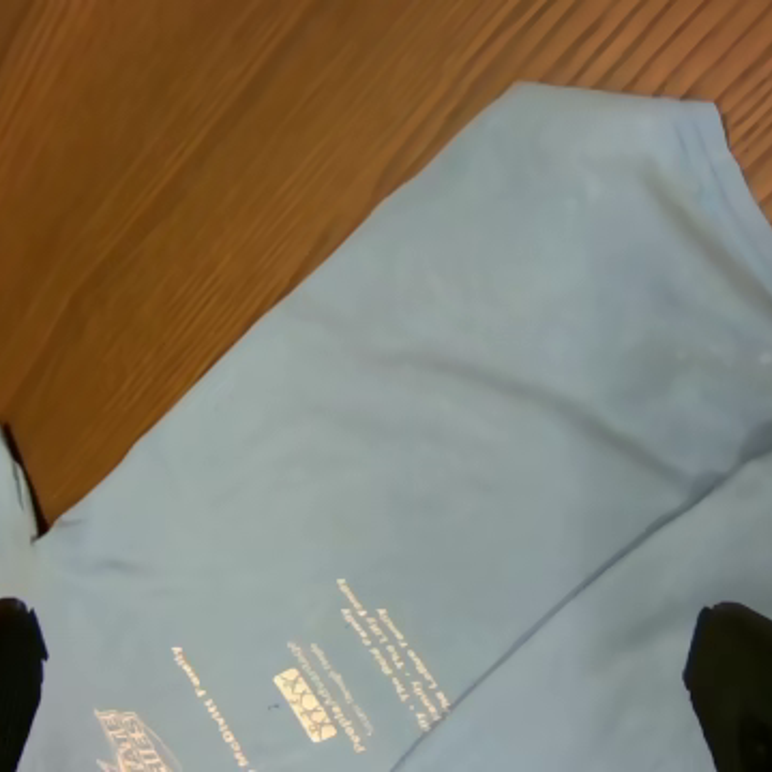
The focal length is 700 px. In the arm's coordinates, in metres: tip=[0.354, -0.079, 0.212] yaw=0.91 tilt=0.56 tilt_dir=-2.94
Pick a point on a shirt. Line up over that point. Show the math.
Shirt: at (545, 429)
Spot straight below the gripper: (590, 430)
Offset right in the image ≈ -0.019 m
Offset up in the image ≈ -0.002 m
Image right, in the arm's axes = (cos(yaw), sin(yaw)) = (cos(0.91), sin(0.91)) = (0.614, 0.790)
Image up, in the arm's axes = (-sin(yaw), cos(yaw)) = (-0.790, 0.614)
Move = offset right × image right + offset up × image up = -0.019 × (0.614, 0.790) + (-0.002) × (-0.790, 0.614) = (-0.010, -0.016) m
New position = tip + move = (0.354, -0.079) + (-0.010, -0.016) = (0.344, -0.095) m
Length of the move = √((-0.010)² + (-0.016)²) = 0.019 m
Lined up to begin with (within 0.02 m)? 0.019 < 0.02, so yes
